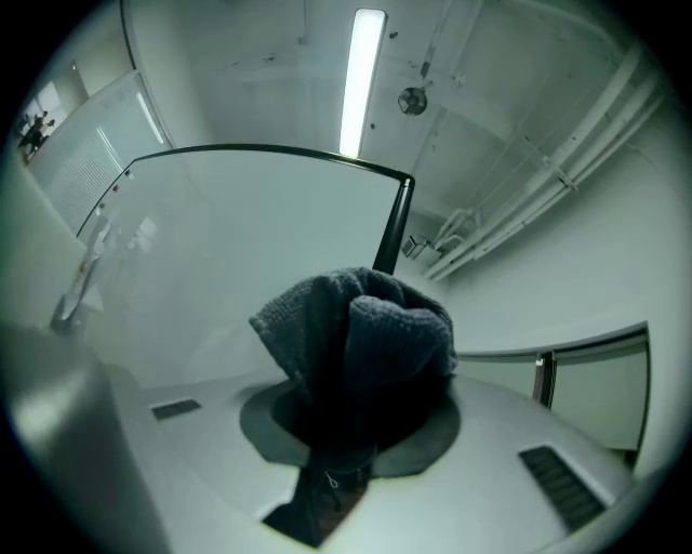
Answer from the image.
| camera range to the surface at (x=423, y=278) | 243 cm. |
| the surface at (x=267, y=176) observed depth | 20 cm. |
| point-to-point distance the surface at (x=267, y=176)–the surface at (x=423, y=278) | 256 cm. |
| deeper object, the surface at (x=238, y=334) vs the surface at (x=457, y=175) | The surface at (x=457, y=175). |
